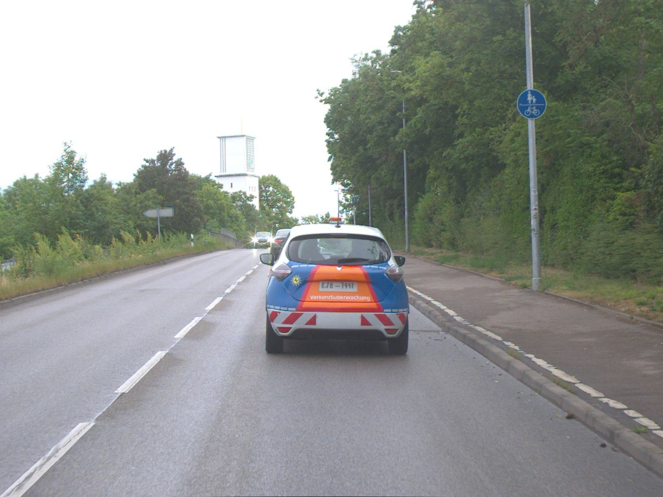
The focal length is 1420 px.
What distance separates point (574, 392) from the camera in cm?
1250

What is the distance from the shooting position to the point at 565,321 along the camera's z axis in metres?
21.0

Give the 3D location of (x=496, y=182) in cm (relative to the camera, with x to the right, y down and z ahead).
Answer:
(620, -246, 5350)

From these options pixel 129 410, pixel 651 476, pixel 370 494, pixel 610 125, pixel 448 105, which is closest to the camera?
pixel 370 494

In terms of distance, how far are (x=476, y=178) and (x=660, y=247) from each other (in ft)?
112

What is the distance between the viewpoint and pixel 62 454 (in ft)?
31.4

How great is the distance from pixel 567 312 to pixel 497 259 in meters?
21.6

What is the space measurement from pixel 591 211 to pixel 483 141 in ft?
52.9

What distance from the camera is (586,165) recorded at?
33.6m

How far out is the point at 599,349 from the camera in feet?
53.7

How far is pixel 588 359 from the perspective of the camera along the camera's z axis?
1531 cm

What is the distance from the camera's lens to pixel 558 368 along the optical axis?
47.3ft

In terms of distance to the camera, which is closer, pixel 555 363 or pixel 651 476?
pixel 651 476

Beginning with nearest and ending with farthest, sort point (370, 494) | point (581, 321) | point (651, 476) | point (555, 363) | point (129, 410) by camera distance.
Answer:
point (370, 494)
point (651, 476)
point (129, 410)
point (555, 363)
point (581, 321)

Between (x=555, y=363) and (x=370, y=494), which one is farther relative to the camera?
(x=555, y=363)

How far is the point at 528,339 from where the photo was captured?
18.2 m

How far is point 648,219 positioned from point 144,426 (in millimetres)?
18966

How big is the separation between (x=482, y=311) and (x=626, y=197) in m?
9.09

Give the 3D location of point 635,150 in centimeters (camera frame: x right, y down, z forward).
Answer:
(695, -222, 3261)

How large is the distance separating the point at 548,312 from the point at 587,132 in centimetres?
1079

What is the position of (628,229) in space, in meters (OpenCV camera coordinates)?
(6.10, -0.38, 29.23)

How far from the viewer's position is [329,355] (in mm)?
16596

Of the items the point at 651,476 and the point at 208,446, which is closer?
the point at 651,476
